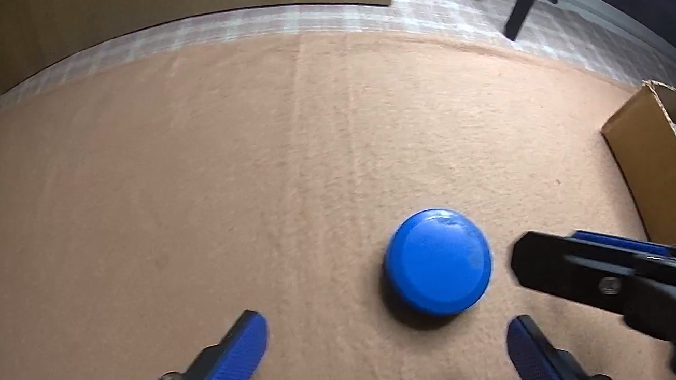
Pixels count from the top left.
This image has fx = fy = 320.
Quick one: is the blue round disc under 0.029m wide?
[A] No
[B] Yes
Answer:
A
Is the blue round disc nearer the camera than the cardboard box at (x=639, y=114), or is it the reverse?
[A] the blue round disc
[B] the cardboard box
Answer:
A
